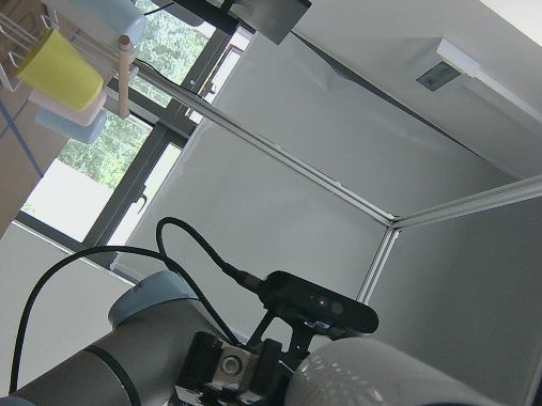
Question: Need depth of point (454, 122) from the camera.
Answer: Roughly 3.03 meters from the viewpoint.

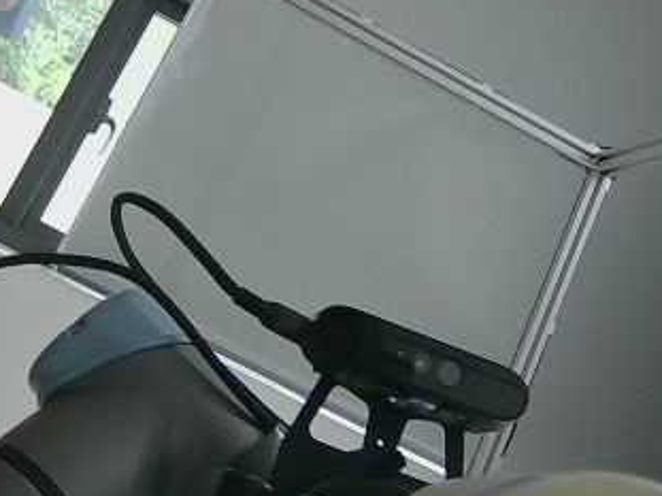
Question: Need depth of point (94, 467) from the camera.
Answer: Roughly 0.46 meters from the viewpoint.

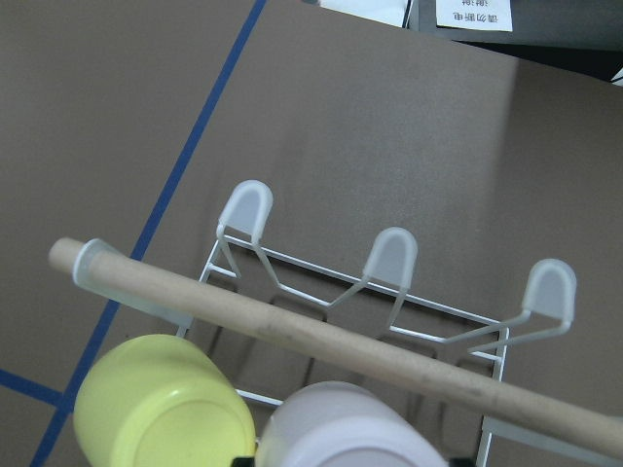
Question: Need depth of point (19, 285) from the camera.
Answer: Roughly 0.35 meters from the viewpoint.

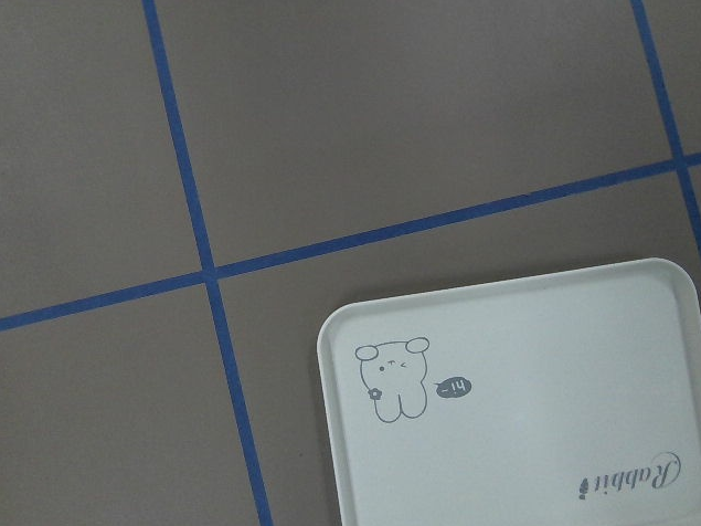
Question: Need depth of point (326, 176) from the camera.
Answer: Roughly 0.42 meters from the viewpoint.

